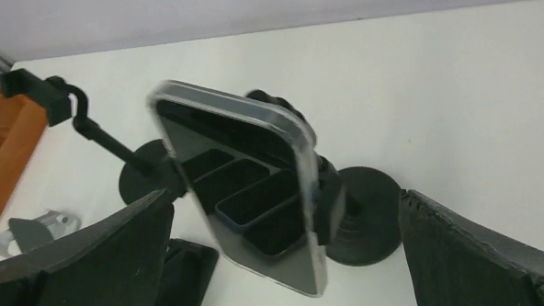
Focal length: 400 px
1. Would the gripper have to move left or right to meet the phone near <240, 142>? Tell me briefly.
Compared with the jaws, the phone near <240, 142> is off to the left.
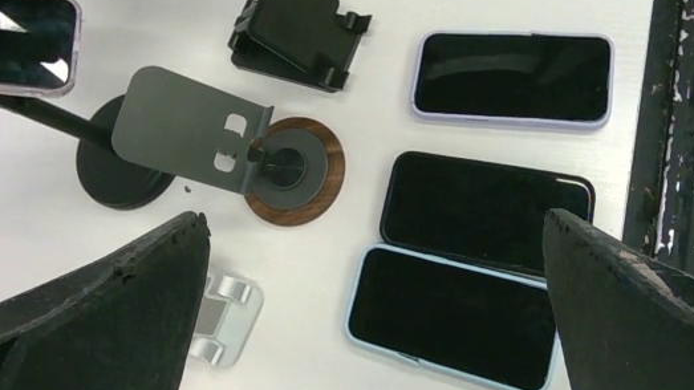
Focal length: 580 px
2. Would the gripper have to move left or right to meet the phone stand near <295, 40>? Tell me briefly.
Compared with the jaws, the phone stand near <295, 40> is off to the left.
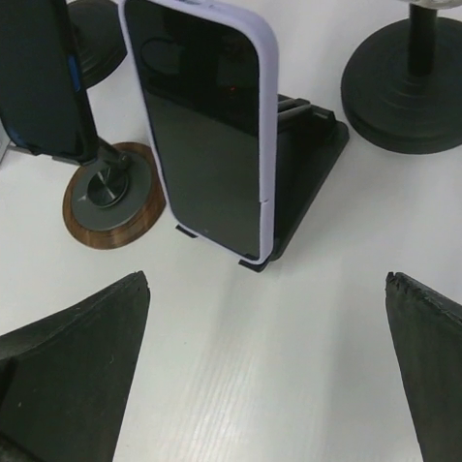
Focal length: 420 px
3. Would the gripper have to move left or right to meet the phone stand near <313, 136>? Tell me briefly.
Compared with the jaws, the phone stand near <313, 136> is off to the right.
